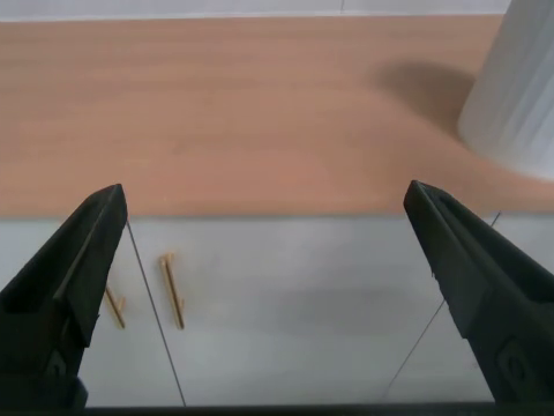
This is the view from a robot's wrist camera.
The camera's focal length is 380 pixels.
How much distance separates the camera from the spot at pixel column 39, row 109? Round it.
48 centimeters

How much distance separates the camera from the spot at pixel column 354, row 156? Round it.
44 centimeters

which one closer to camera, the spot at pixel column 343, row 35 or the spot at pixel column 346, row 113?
The spot at pixel column 346, row 113

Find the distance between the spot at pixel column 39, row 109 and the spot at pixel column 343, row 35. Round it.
56 centimeters

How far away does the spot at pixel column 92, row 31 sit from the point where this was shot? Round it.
71 centimeters

